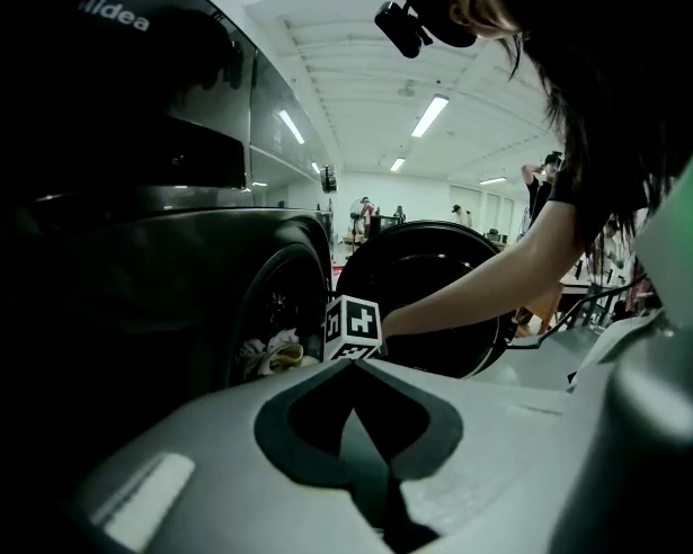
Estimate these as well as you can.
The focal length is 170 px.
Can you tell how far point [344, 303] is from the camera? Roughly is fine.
0.2 metres.
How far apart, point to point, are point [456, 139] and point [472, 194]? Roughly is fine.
3.1 metres.
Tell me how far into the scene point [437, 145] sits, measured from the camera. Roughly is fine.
3.0 metres.
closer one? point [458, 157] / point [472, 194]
Point [458, 157].
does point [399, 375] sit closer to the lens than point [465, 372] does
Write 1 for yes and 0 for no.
1
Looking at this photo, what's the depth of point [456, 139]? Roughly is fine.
2.5 metres.
